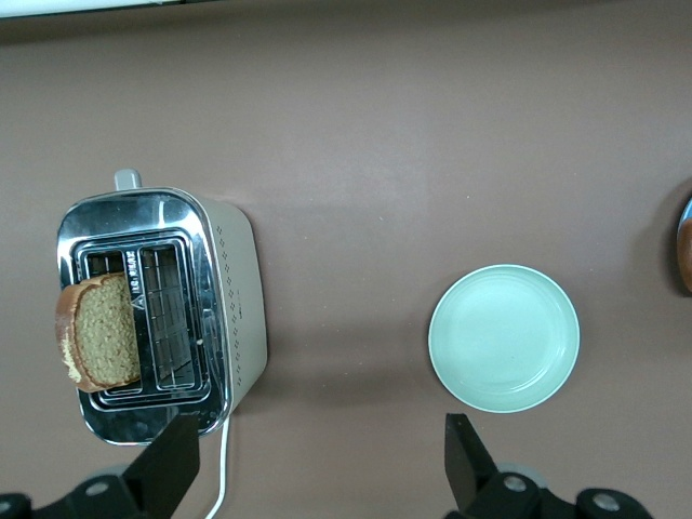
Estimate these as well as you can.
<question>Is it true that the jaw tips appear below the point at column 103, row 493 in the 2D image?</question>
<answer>no</answer>
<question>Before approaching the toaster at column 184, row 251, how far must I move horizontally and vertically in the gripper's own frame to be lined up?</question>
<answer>left 14.6 cm, then up 5.4 cm</answer>
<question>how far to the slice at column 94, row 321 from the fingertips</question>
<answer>~30.5 cm</answer>
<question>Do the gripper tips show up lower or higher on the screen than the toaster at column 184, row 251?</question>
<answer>lower</answer>
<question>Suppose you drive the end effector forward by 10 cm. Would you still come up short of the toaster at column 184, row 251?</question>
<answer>yes</answer>
